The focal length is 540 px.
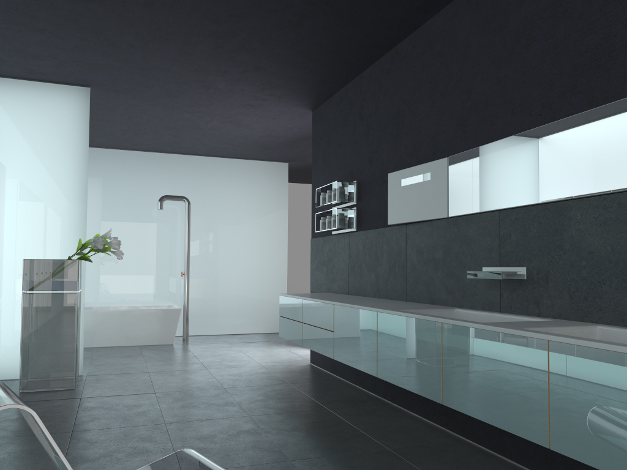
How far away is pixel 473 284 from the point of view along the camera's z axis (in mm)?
4424

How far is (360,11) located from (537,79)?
1.93m

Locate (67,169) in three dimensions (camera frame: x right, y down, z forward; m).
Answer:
(-3.18, -1.00, 7.03)

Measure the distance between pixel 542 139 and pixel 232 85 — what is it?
4.47m

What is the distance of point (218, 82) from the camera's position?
696 centimetres

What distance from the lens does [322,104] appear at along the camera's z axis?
7806 mm

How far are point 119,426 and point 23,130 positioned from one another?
4179 mm

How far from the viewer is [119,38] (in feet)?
18.5

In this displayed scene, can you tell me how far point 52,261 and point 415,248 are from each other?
13.4ft

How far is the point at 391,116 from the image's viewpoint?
5845 mm

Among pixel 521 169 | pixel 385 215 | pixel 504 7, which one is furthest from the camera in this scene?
pixel 385 215

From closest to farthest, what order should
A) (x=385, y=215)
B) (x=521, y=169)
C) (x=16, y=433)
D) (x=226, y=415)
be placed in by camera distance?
(x=521, y=169) → (x=16, y=433) → (x=226, y=415) → (x=385, y=215)

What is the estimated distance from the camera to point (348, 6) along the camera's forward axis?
4.92m

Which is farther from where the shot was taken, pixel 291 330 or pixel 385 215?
pixel 291 330

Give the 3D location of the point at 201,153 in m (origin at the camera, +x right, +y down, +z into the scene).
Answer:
(-2.33, -1.94, 11.25)

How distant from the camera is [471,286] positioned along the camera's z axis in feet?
14.6

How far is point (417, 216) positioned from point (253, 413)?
2465 millimetres

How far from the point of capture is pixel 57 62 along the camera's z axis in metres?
6.34

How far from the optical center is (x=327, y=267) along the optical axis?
7437 mm

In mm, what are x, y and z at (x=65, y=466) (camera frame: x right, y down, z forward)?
(-1006, 894, 2206)

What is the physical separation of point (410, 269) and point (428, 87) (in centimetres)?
175

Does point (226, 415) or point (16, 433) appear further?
point (226, 415)

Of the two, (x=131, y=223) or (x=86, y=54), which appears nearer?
(x=86, y=54)
